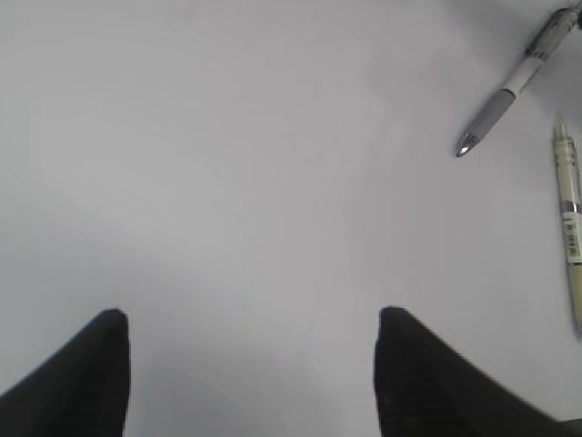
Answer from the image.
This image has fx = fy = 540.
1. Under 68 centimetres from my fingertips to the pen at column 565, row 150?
yes
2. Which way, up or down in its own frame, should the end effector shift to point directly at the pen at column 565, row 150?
down
